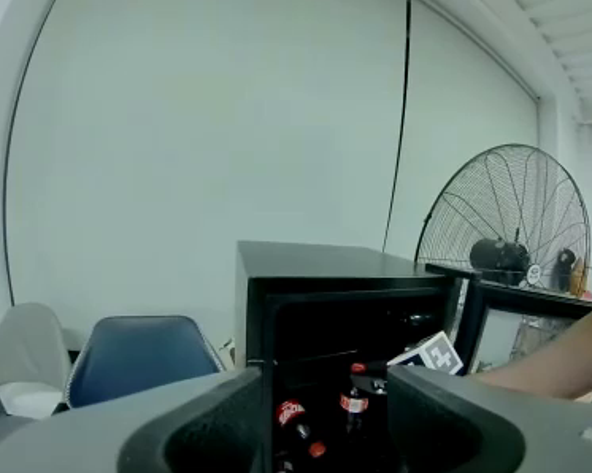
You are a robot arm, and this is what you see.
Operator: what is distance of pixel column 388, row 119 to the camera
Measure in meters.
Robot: ~1.037 m
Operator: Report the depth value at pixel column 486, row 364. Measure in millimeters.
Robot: ~317 mm
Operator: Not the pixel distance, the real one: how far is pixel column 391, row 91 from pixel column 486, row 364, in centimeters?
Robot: ~118.8 cm
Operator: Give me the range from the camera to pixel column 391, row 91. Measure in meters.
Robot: ~1.020 m
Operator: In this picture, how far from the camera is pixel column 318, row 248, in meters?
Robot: ~0.570 m
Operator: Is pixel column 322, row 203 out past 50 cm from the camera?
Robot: yes
